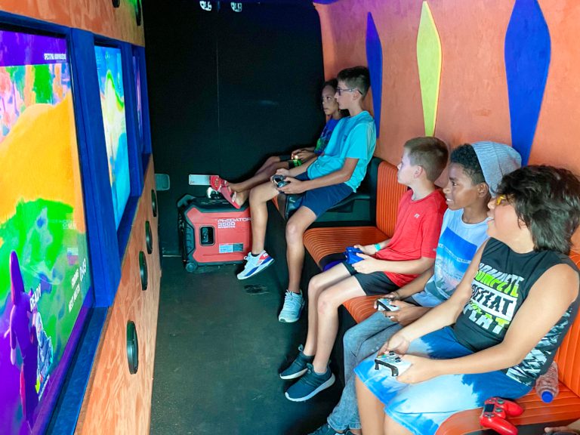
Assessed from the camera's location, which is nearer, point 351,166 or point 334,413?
point 334,413

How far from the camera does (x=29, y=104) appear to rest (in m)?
1.00

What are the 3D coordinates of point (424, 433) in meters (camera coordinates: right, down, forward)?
(0.47, 0.76, 1.76)

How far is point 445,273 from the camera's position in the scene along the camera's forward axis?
2.44 metres

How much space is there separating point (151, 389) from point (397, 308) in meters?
1.48

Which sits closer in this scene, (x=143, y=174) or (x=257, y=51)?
(x=143, y=174)

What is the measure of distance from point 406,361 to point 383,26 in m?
2.74

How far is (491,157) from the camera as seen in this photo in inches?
89.0

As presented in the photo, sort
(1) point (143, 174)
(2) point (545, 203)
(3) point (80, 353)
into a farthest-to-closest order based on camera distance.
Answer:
(1) point (143, 174) → (2) point (545, 203) → (3) point (80, 353)

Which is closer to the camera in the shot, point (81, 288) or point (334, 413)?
point (81, 288)

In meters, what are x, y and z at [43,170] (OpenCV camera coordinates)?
(-0.53, -0.10, 1.08)

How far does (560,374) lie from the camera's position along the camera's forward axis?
2039 mm

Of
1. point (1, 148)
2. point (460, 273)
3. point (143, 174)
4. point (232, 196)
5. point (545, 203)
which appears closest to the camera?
point (1, 148)

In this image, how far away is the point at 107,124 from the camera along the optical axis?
2033 mm

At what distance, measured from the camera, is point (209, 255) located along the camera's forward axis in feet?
14.9

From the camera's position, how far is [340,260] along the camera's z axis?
10.2 feet

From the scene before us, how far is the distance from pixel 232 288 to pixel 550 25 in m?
2.94

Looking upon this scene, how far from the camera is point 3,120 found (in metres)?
0.84

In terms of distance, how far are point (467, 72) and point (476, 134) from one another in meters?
0.35

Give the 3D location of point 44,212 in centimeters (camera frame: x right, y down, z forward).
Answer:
(-53, -1, 107)

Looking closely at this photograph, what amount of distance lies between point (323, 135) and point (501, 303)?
2826 mm

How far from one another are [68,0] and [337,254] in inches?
89.0

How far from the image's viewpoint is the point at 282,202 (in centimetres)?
398
